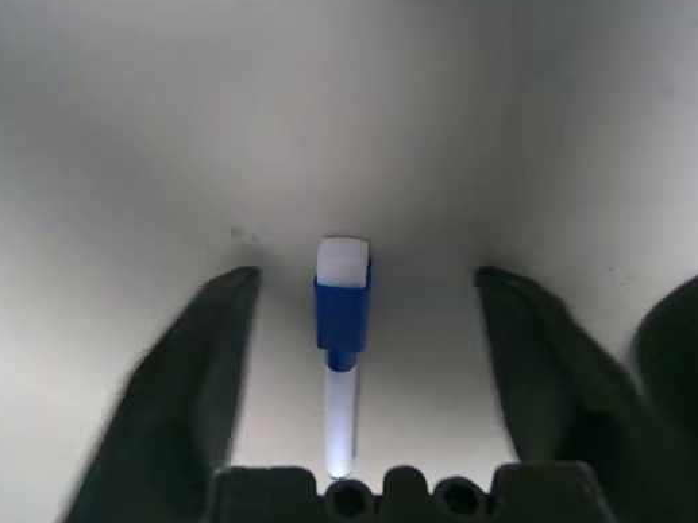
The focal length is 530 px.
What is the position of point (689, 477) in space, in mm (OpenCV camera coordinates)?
(44, 28, 71)

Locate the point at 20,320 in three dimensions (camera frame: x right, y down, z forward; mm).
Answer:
(-102, 18, 158)

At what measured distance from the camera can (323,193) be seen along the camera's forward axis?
0.11m

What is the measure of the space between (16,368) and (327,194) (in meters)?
0.14

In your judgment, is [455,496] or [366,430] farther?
[366,430]

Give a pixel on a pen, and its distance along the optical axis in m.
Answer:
(342, 353), 0.145 m

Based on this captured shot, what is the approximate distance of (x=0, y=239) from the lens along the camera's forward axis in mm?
133

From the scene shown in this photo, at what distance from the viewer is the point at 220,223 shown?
0.12 metres

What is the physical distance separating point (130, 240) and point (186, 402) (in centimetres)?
6.2

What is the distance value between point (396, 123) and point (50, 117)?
2.81 inches

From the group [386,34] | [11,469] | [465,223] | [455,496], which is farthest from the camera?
[11,469]

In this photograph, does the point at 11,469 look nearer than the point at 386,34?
No

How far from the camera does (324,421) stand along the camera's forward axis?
0.580 feet

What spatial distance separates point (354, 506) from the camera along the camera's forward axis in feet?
0.22

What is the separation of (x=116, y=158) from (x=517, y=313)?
0.09 m

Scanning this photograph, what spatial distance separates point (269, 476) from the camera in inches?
2.57

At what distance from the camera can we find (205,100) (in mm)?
99

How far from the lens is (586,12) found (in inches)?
3.21
